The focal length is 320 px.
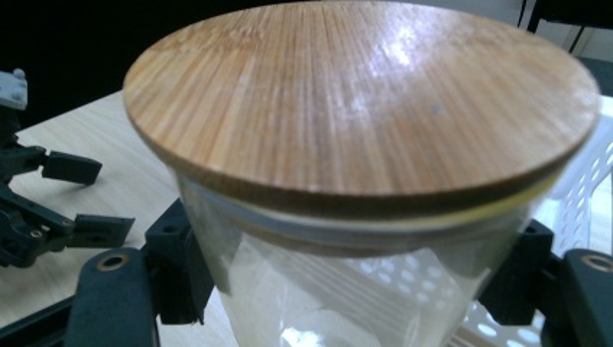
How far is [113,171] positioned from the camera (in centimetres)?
31.3

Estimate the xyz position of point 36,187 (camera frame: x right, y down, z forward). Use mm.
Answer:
(-257, 14, 298)

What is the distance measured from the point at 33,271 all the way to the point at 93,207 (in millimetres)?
65

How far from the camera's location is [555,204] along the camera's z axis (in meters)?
0.247

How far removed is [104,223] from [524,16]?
1.620 m

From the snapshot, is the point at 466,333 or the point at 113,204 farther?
the point at 113,204

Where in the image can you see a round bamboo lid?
(362,101)

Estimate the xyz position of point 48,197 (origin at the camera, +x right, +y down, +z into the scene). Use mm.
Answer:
(-237, 22, 287)

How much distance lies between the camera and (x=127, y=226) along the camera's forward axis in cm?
23.0

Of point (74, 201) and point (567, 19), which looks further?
point (567, 19)

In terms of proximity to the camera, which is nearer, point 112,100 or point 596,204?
point 596,204

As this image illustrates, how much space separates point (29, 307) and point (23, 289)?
17 millimetres

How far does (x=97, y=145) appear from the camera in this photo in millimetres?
350

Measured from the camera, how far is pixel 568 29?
3.826ft

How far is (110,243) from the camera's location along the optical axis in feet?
0.738

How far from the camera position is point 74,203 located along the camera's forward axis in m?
0.281

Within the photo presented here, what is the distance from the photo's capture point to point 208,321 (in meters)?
0.194

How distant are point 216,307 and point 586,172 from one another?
0.277 metres
